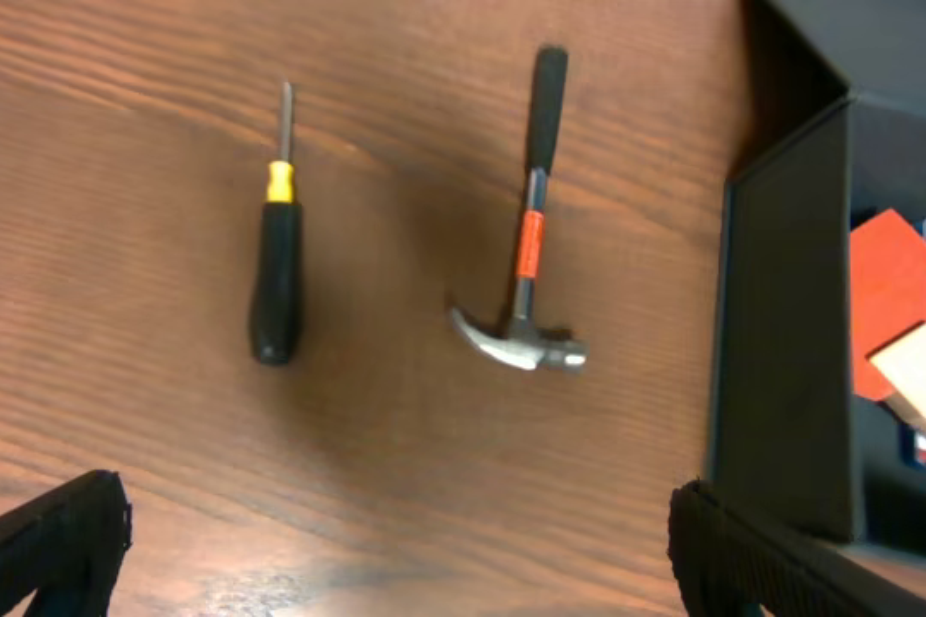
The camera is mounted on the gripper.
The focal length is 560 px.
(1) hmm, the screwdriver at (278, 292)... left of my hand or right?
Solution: In the photo, the screwdriver at (278, 292) is found to the left of the gripper.
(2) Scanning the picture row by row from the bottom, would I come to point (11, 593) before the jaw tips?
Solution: Yes.
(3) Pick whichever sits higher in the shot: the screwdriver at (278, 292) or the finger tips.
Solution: In the shot, the screwdriver at (278, 292) appears higher than the finger tips.
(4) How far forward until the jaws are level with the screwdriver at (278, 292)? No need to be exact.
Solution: Looking down the gripper's axis, the fingertips are behind the screwdriver at (278, 292) by 6 in.
